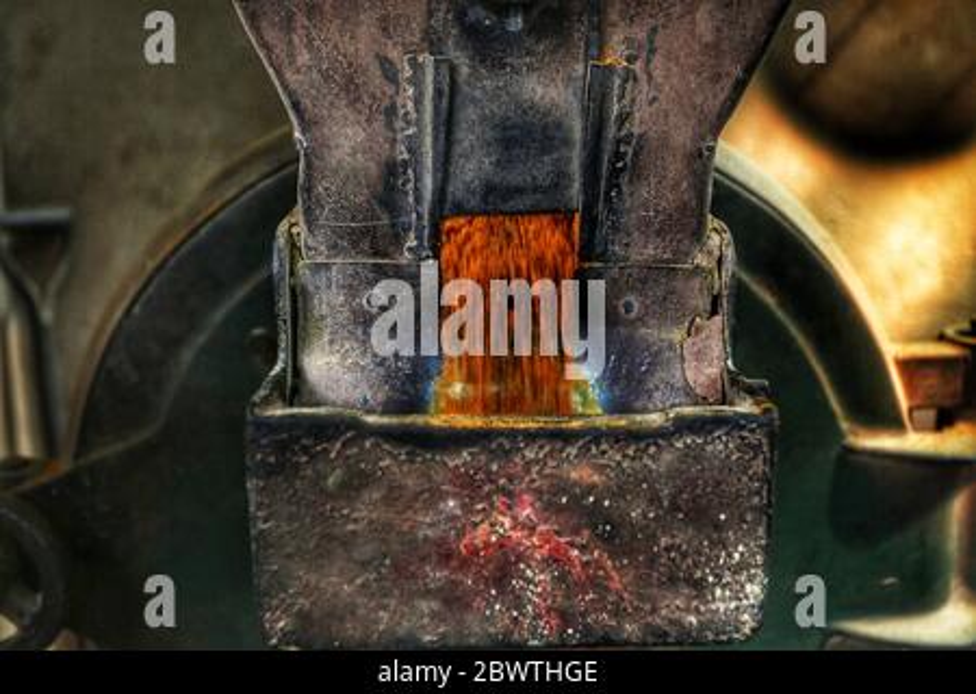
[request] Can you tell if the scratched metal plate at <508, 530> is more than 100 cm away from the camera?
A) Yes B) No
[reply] B
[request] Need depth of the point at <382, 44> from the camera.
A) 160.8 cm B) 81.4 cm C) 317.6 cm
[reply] B
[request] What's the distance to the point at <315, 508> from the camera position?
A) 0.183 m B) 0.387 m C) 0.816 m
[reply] C
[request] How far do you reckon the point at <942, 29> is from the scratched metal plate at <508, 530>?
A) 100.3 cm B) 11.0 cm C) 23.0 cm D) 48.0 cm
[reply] D
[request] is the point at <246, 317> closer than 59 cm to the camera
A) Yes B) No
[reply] B
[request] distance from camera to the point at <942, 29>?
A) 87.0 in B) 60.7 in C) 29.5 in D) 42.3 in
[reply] D
